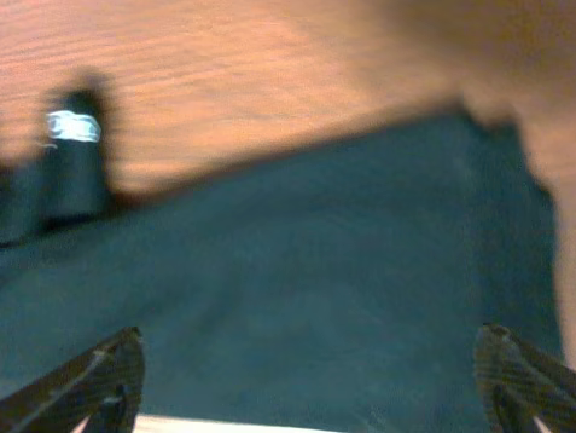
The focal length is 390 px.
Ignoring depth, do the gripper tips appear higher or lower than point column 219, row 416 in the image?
The gripper tips are higher in the image.
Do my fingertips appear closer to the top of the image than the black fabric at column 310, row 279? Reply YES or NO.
NO.
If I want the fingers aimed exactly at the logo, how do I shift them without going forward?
The in-plane displacement between the gripper axis and the logo amounts to 16.2cm to the left and 1.4cm up.
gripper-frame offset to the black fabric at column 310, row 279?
The hand-frame displacement from the fingertips to the black fabric at column 310, row 279 is 0.3cm to the right, 7.3cm down and 14.0cm forward.
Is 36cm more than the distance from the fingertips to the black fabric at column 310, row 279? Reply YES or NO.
YES
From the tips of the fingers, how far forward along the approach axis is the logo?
Along where the gripper points, the separation between its tips and the logo is 19.8cm.
